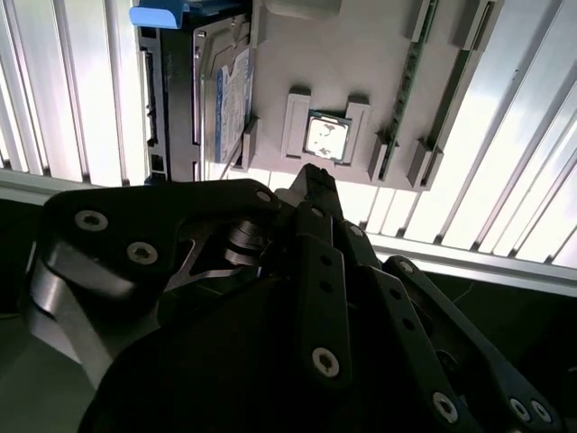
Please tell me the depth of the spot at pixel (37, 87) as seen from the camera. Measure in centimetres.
Roughly 30.5 centimetres.
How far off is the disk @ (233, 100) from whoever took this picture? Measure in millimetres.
214 millimetres.
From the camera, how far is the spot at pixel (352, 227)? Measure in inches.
About 5.2 inches.
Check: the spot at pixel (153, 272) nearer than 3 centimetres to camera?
No.
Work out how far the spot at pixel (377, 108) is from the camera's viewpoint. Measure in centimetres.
Somewhere near 28.9 centimetres.
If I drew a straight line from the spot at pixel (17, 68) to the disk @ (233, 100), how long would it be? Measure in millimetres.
Estimated: 219 millimetres.
